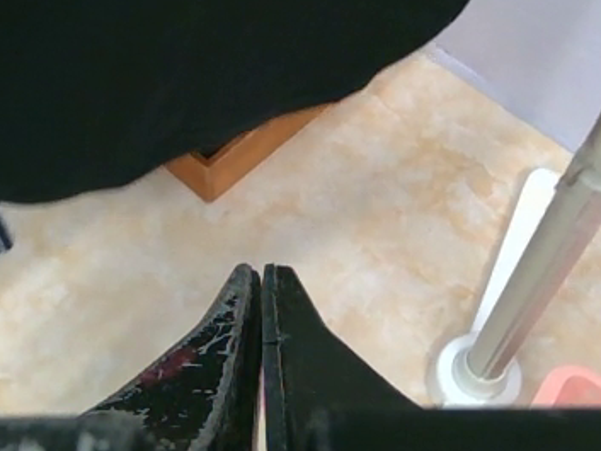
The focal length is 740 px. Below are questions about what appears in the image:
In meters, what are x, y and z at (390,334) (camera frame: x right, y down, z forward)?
(0.064, 0.077, 0.530)

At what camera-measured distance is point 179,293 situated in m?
0.534

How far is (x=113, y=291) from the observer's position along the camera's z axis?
53.1 centimetres

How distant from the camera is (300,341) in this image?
102mm

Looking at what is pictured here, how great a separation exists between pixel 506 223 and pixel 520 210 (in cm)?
1.5

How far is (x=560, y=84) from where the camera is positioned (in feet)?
1.956

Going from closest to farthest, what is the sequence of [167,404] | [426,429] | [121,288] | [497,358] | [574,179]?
[426,429] < [167,404] < [574,179] < [497,358] < [121,288]

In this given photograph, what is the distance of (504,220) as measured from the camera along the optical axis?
0.586m

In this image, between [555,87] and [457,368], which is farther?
[555,87]

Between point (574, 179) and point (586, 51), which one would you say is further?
point (586, 51)

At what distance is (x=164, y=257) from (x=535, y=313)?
0.274 meters

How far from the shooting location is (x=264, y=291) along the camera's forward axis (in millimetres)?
128

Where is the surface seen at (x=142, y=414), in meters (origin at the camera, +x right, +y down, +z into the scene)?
(-0.016, 0.019, 0.077)

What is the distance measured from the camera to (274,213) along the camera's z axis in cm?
57.5

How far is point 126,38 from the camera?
24.2cm

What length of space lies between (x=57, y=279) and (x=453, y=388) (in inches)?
11.28

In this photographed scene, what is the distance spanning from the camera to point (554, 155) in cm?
62.4

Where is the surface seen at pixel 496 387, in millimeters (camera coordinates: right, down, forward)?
(123, 102, 475)

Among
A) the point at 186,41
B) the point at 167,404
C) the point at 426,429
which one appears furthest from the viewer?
the point at 186,41

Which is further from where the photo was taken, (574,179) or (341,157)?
(341,157)

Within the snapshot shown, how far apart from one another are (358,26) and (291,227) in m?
0.273

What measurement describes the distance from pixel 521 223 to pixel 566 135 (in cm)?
10.6

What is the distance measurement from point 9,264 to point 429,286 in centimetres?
30.9
